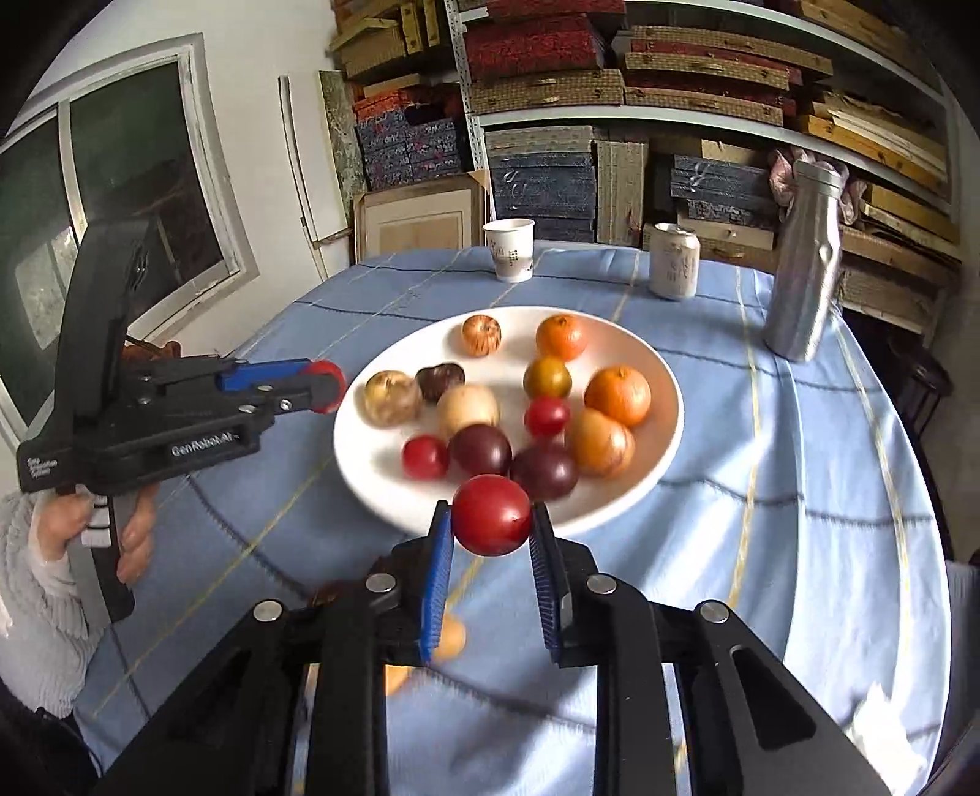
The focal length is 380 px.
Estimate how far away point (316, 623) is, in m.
0.068
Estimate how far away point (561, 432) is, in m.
0.251
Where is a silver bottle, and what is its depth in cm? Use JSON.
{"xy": [801, 269], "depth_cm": 25.5}
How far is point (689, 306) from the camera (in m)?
0.411
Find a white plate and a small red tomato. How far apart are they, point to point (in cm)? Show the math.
White plate: at (369, 454), depth ~ 26.2 cm
Small red tomato: at (491, 509), depth ~ 11.2 cm
Difference in the image plane ~ 8.9 cm
Depth difference = 26.2 - 11.2 = 15.0 cm
Distance = sqrt(difference in the image plane**2 + depth difference**2) = sqrt(8.9**2 + 15.0**2) = 17.4 cm
